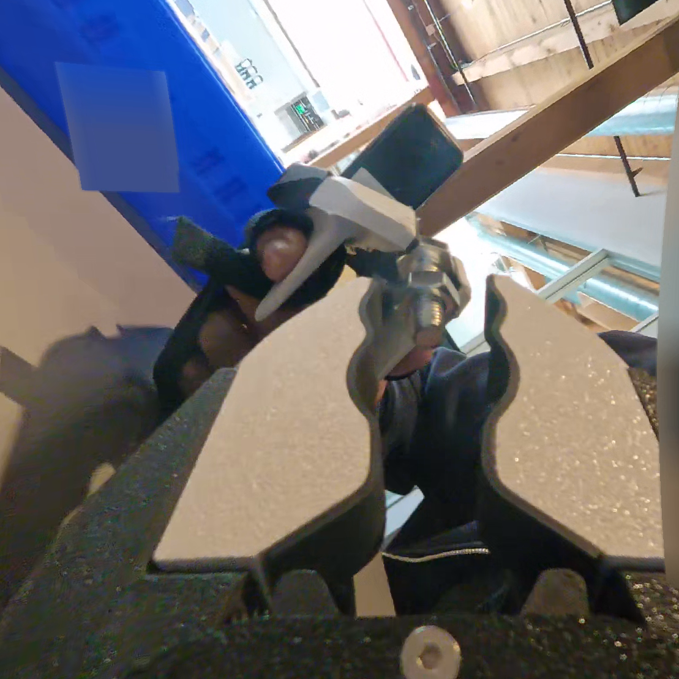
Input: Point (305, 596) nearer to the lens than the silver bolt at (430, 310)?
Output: Yes
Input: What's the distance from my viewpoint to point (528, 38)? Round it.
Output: 417cm
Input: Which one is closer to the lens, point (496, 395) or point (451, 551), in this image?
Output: Point (496, 395)
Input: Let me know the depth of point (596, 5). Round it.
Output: 332cm
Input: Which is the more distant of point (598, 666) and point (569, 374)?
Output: Point (569, 374)
